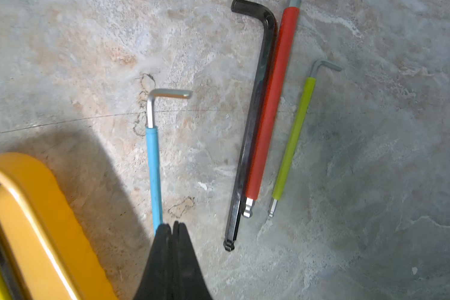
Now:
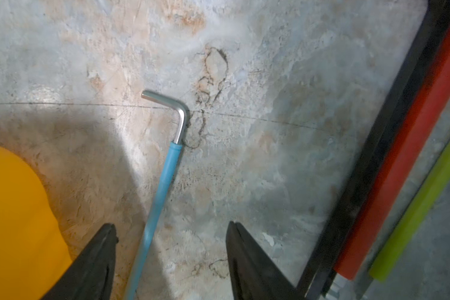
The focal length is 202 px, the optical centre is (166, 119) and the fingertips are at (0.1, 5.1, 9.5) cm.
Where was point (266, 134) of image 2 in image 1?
[187, 119]
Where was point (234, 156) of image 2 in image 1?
[169, 136]
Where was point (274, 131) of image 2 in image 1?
[191, 116]
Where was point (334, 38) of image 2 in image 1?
[215, 55]
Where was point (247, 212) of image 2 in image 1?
[185, 171]
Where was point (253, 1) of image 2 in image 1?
[163, 44]
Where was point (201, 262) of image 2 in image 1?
[162, 209]
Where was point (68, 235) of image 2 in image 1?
[72, 206]
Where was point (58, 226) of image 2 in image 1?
[66, 201]
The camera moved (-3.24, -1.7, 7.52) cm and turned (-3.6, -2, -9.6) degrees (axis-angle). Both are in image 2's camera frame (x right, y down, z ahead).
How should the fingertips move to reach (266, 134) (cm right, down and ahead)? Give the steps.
Match in image 1: (187, 119)
Lens distortion: small
Corrected for the turn = (187, 119) rotated by (3.6, 2, 9.6) degrees = (195, 110)
Shift in x = 195 - 266 = -71 px
Pixels from centre = 195 - 166 = 29 px
Depth = (focal length * move right - pixels from centre * move ahead) / shift = (202 * (-3.24) - 29 * 7.52) / (-71) = (-654.48 - 218.08) / (-71) = -872.56 / (-71) = 12.3 cm
Right of the camera = (x - centre x) * depth / focal length = (266 - 166) * 12.3 / 202 = 6.1 cm
Down from the camera = (y - centre y) * depth / focal length = (134 - 119) * 12.3 / 202 = 0.9 cm
Offset = (right, down, depth) - fingertips = (6.1, 0.9, 12.3) - (0.1, 5.1, 9.5) = (6.0, -4.2, 2.8) cm
Would closing now pinch that exact spot? no
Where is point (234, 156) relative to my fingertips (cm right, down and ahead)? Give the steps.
Match in image 1: (169, 136)
Lens distortion: small
Corrected for the turn = (169, 136) rotated by (3.6, 2, 9.6) degrees = (174, 124)
Shift in x = 174 - 234 = -60 px
Pixels from centre = 174 - 166 = 8 px
Depth = (focal length * move right - pixels from centre * move ahead) / shift = (202 * (-3.24) - 8 * 7.52) / (-60) = (-654.48 - 60.16) / (-60) = -714.64 / (-60) = 11.9 cm
Right of the camera ≈ 4.0 cm
Down from the camera ≈ 2.0 cm
Offset = (right, down, depth) - fingertips = (4.0, 2.0, 11.9) - (0.1, 5.1, 9.5) = (3.9, -3.1, 2.4) cm
Would closing now pinch that exact spot? no
